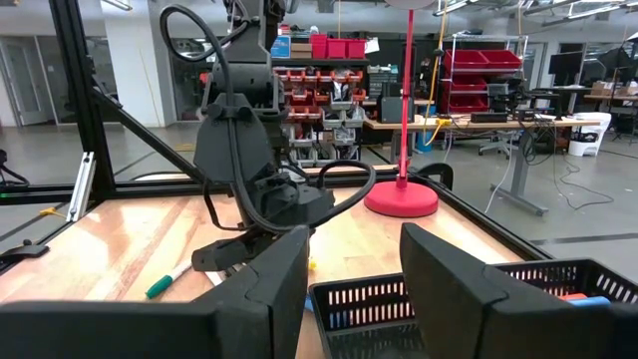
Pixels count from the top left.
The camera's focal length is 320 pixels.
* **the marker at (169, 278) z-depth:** 40 cm.
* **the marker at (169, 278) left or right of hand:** Left.
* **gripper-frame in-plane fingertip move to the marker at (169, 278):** 20 cm left, 20 cm down.
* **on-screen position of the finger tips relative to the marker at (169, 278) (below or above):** Above.
